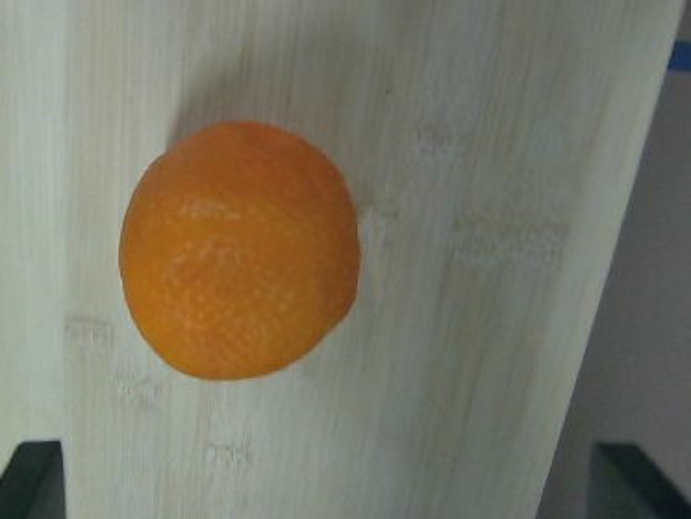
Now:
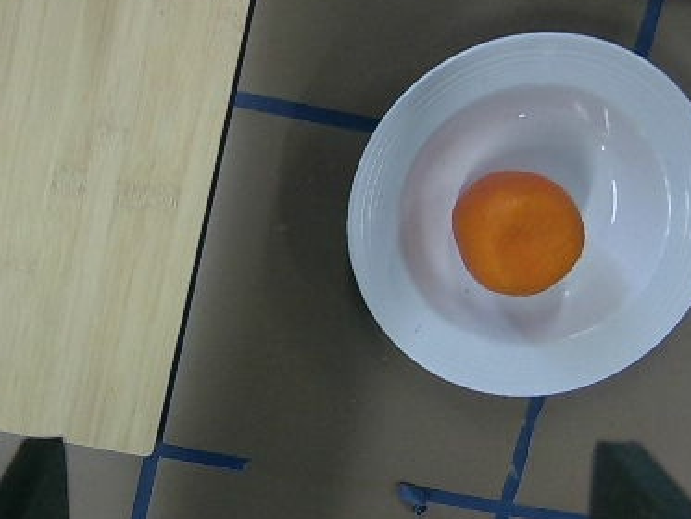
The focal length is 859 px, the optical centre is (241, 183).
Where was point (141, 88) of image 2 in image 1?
[496, 61]
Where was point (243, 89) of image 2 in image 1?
[687, 38]
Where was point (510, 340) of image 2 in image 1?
out of view
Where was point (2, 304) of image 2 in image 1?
[266, 419]
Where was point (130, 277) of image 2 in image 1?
[475, 372]
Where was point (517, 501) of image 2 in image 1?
out of view
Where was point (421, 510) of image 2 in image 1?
out of view
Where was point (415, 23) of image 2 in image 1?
out of view
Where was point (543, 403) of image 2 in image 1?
out of view
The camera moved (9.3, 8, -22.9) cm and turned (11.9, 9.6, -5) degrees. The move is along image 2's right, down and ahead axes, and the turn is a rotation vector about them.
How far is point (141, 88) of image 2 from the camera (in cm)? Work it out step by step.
Match in image 1: (496, 61)
Lens distortion: small
Without the rotation = (496, 61) rotated by (-11.9, -9.6, 5) degrees = (346, 257)
Disparity in x = 346 - 141 = 205 px
Pixels from centre = 346 - 241 = 105 px
Depth = (focal length * move right - pixels from centre * move ahead) / disparity = (859 * 9.3 - 105 * (-22.9)) / 205 = (7988.7 - (-2404.5)) / 205 = 10393.2 / 205 = 50.7 cm
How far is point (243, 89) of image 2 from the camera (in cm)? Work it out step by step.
Match in image 1: (687, 38)
Lens distortion: small
Without the rotation = (687, 38) rotated by (-11.9, -9.6, 5) degrees = (517, 252)
Disparity in x = 517 - 243 = 274 px
Pixels from centre = 517 - 241 = 276 px
Depth = (focal length * move right - pixels from centre * move ahead) / disparity = (859 * 9.3 - 276 * (-22.9)) / 274 = (7988.7 - (-6320.4)) / 274 = 14309.1 / 274 = 52.2 cm
